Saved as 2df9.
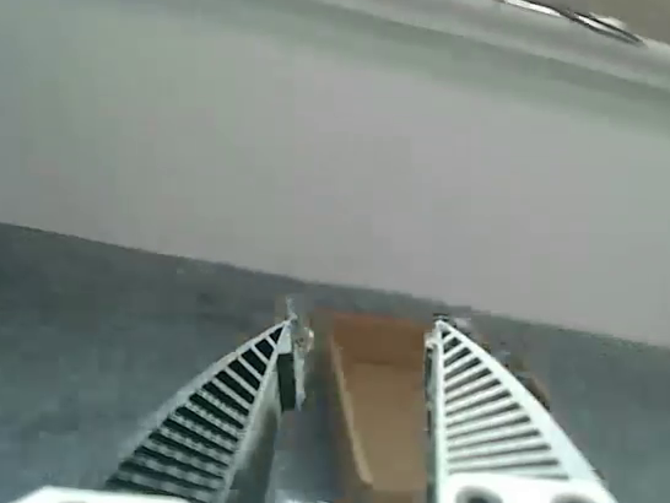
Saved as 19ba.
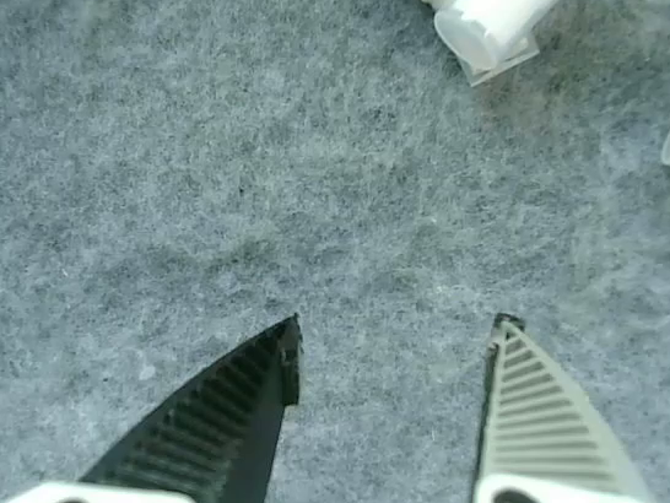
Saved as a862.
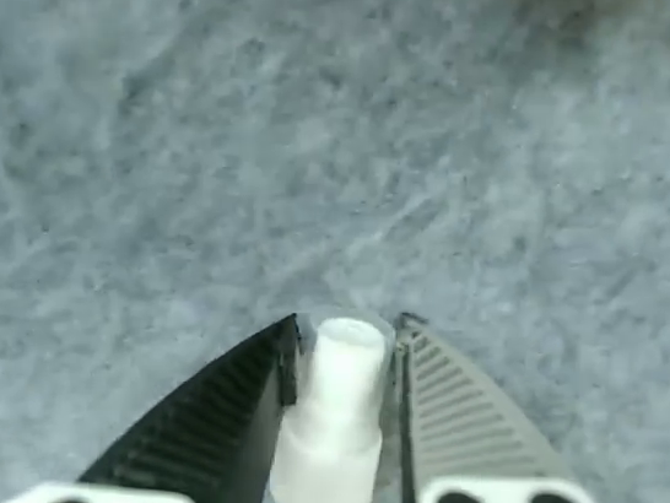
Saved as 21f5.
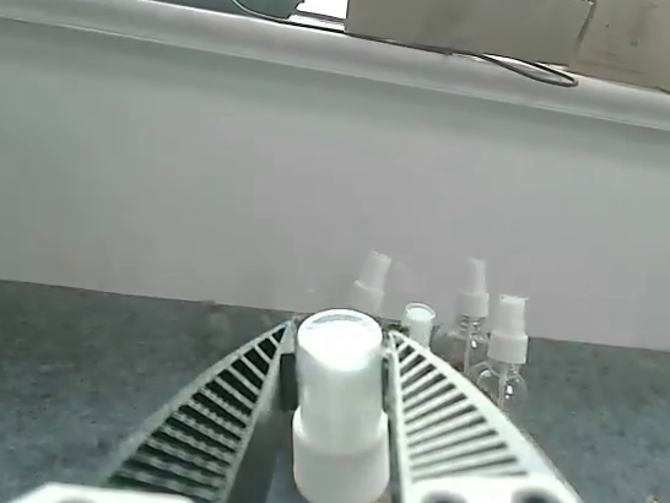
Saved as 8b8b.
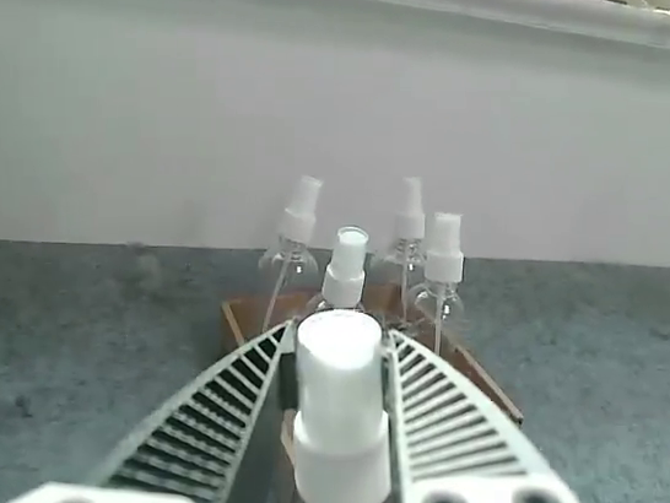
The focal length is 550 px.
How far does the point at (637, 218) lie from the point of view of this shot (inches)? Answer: 24.3 inches
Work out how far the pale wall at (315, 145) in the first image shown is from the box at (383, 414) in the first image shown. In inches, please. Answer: 8.8 inches
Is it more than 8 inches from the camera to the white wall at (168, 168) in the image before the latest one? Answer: yes
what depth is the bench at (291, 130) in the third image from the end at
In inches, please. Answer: 4.1 inches
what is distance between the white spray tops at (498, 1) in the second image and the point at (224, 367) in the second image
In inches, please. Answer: 3.6 inches
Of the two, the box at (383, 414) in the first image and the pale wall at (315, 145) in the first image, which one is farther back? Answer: the pale wall
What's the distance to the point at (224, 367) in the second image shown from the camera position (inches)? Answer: 4.2 inches
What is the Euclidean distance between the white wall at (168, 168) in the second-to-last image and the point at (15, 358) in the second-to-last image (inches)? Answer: 7.7 inches
